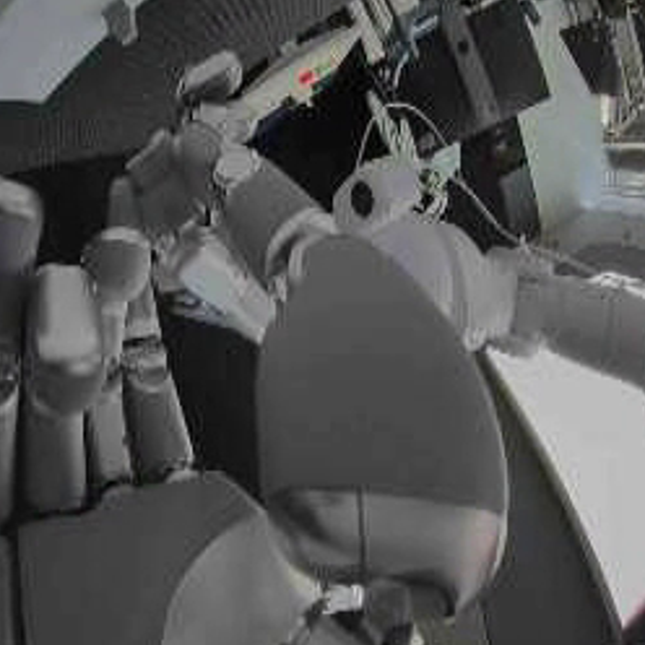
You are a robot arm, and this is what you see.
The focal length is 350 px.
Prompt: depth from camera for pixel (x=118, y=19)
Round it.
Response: Approximately 17 cm

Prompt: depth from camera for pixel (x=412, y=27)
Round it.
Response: Approximately 102 cm

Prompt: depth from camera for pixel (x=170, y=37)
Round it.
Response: Approximately 28 cm

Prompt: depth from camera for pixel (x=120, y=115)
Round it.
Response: Approximately 37 cm

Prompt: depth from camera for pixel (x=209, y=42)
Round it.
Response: Approximately 35 cm

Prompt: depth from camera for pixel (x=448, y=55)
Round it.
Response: Approximately 105 cm

